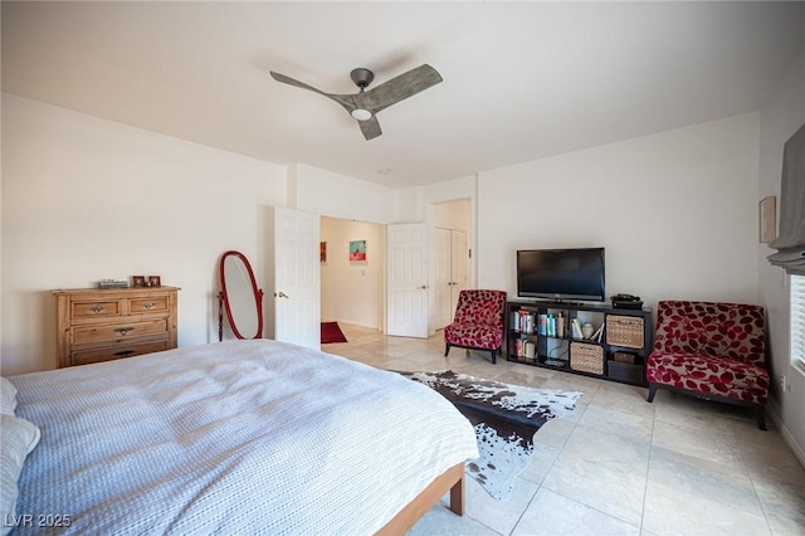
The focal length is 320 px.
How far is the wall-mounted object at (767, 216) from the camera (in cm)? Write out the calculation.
Edge pixels: (768, 195), (767, 244)
True size ~ 39.4 cm
Size in the image = sqrt((768 - 767)**2 + (244 - 195)**2) = 49 px
Distance from the camera = focal length * true size / size in the image = 320 * 39.4 / 49 = 257.3 cm
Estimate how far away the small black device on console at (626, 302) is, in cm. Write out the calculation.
Edge pixels: (611, 300), (643, 302)
True size ~ 34.6 cm
Size in the image = sqrt((643 - 611)**2 + (302 - 300)**2) = 32 px
Distance from the camera = focal length * true size / size in the image = 320 * 34.6 / 32 = 346.0 cm
